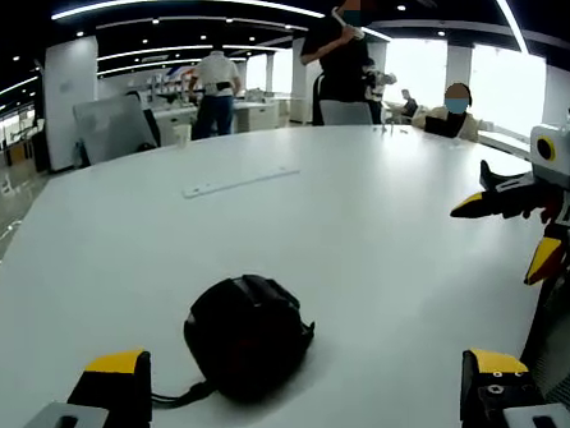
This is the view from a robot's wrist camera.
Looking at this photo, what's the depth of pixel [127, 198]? Depth: 553 mm.
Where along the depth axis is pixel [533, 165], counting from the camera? About 201 mm from the camera.
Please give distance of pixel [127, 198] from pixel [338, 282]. That's roughly 510 mm.
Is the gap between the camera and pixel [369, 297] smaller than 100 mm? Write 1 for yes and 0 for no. 0
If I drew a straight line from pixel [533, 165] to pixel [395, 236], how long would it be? I'd say 242 mm.
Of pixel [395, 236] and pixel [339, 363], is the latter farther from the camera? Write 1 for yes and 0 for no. 0
